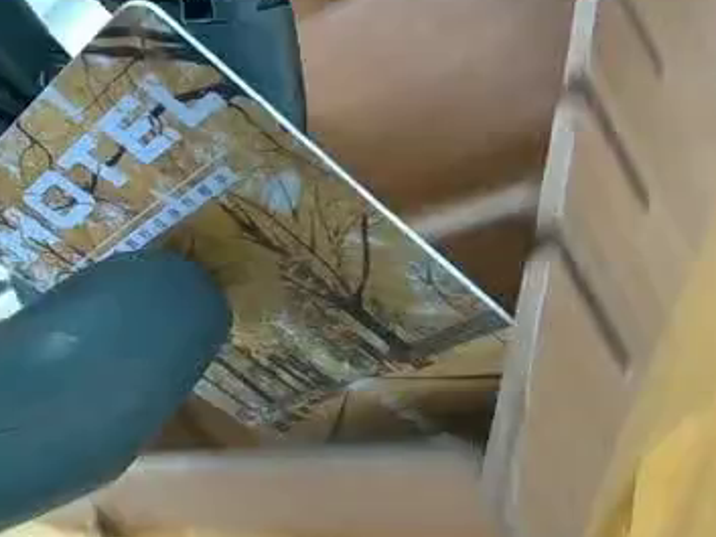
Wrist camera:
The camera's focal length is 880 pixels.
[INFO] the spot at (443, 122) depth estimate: 8.4 in
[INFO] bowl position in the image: can't see any bowl
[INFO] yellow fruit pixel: yellow fruit not visible
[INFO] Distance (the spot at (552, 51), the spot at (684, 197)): 2.0 in
